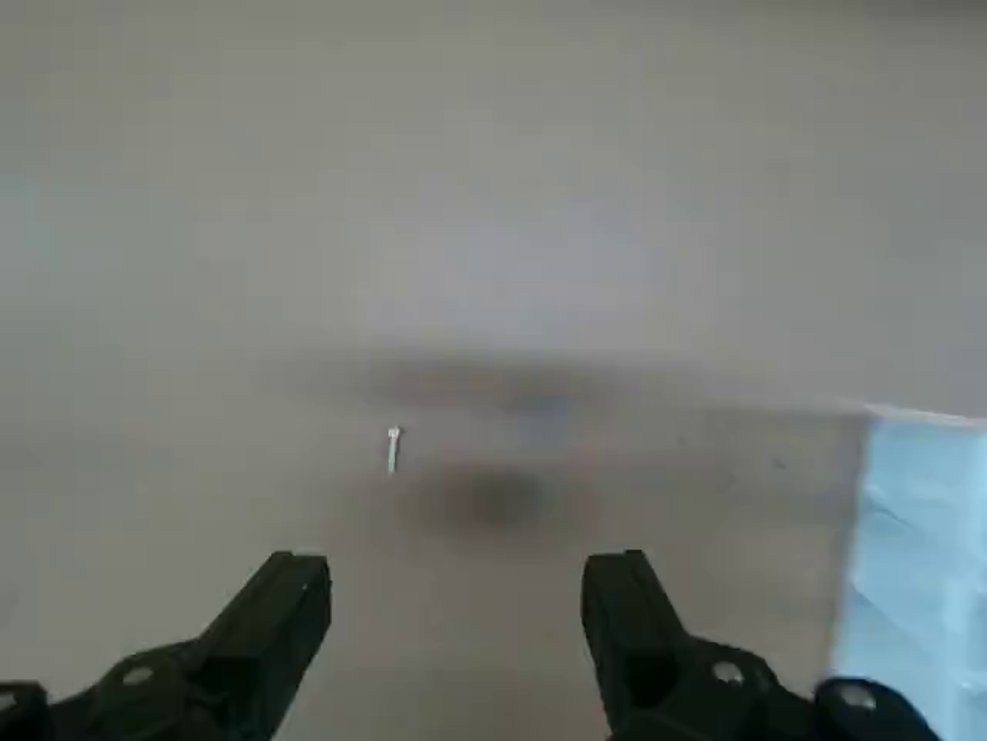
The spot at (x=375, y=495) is 0mm above the work surface.
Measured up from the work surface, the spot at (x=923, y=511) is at 60mm.
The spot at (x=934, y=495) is 68mm above the work surface.
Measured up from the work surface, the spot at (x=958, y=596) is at 92mm.
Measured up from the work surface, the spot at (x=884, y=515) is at 26mm.
